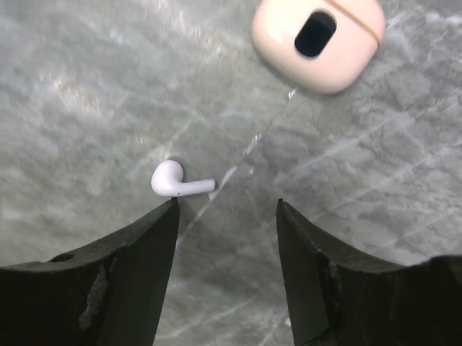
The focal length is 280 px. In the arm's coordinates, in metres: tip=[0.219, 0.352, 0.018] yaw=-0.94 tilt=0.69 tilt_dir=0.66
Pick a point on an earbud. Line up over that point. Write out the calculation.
Earbud: pixel (167, 176)
Spot straight below the gripper: (226, 203)
Error right in the image ≈ -0.030 m
Error up in the image ≈ 0.017 m
Image right, in the arm's axes = (cos(yaw), sin(yaw)) = (cos(-0.94), sin(-0.94)) = (0.590, -0.808)
Image up, in the arm's axes = (-sin(yaw), cos(yaw)) = (0.808, 0.590)
Move = error right × image right + error up × image up = -0.030 × (0.590, -0.808) + 0.017 × (0.808, 0.590) = (-0.004, 0.034) m
Target = tip + move = (0.219, 0.352) + (-0.004, 0.034) = (0.215, 0.386) m
Length of the move = √((-0.004)² + 0.034²) = 0.034 m
Lined up before the move (within 0.02 m)? 0.034 ≥ 0.02, so no
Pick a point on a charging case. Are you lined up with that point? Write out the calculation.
Charging case: pixel (321, 42)
Spot straight below the gripper: (226, 203)
Error right in the image ≈ 0.041 m
Error up in the image ≈ 0.077 m
Image right, in the arm's axes = (cos(yaw), sin(yaw)) = (cos(-0.94), sin(-0.94)) = (0.590, -0.808)
Image up, in the arm's axes = (-sin(yaw), cos(yaw)) = (0.808, 0.590)
Move = error right × image right + error up × image up = 0.041 × (0.590, -0.808) + 0.077 × (0.808, 0.590) = (0.086, 0.012) m
Target = tip + move = (0.219, 0.352) + (0.086, 0.012) = (0.305, 0.364) m
Length of the move = √(0.086² + 0.012²) = 0.087 m
Lined up (within 0.02 m)? 0.087 ≥ 0.02, so no
